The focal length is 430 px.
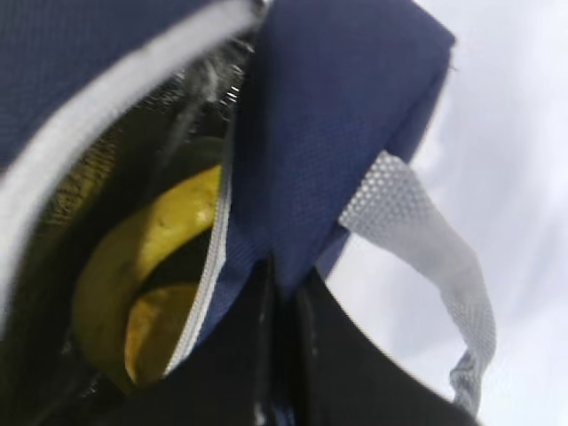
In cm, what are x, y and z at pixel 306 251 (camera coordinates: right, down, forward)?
(0.5, 1.3, 10.5)

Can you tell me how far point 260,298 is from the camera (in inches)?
3.70

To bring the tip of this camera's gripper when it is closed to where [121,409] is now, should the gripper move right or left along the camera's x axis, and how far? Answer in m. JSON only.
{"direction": "left", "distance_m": 0.021}

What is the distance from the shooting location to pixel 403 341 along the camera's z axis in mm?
332

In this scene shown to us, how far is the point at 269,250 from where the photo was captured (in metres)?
0.11

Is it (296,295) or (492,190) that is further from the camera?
(492,190)

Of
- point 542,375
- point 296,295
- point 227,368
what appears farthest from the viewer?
point 542,375

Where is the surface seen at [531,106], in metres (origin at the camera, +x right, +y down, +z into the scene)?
(0.182, -0.068, 0.327)

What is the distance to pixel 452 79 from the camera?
1.089ft

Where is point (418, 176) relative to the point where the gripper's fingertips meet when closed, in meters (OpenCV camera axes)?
(0.102, -0.041, 0.213)

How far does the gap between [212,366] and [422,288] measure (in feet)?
0.94

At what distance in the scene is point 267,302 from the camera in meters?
0.09

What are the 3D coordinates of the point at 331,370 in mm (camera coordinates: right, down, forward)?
(7, 28, 69)

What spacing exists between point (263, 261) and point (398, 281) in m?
0.24

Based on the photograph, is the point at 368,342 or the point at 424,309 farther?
the point at 424,309

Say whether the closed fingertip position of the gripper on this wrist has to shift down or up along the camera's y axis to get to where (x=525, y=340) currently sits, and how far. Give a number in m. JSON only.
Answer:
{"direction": "down", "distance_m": 0.081}

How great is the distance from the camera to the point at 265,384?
67mm

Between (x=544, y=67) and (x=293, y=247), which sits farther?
(x=544, y=67)

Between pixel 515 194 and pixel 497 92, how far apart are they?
0.254 feet

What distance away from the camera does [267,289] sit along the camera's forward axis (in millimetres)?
98

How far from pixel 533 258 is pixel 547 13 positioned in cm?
18.3

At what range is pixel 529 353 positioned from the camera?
325 mm

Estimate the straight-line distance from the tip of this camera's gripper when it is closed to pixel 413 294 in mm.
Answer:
238

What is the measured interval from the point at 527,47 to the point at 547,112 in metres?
0.05

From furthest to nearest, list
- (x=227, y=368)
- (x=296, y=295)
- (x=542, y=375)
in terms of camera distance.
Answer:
(x=542, y=375), (x=296, y=295), (x=227, y=368)

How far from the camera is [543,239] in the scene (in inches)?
12.79

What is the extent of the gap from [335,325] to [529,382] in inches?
12.44
